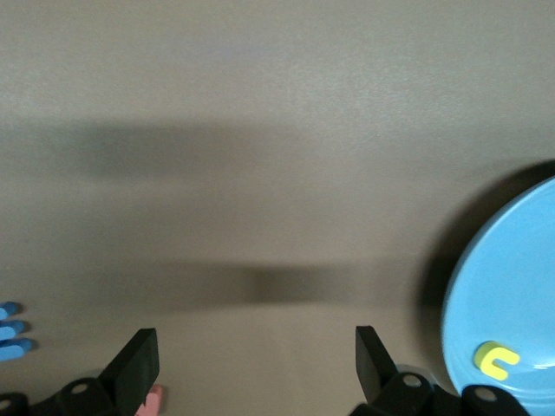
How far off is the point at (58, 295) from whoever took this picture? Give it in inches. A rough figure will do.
About 8in.
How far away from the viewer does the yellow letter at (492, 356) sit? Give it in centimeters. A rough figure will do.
It's roughly 23cm from the lens.
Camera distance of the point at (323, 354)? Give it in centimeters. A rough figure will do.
23cm or so.
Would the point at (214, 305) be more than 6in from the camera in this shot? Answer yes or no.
Yes
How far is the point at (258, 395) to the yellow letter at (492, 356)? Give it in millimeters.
Approximately 166mm.
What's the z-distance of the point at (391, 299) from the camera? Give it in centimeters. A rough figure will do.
Close to 23cm.
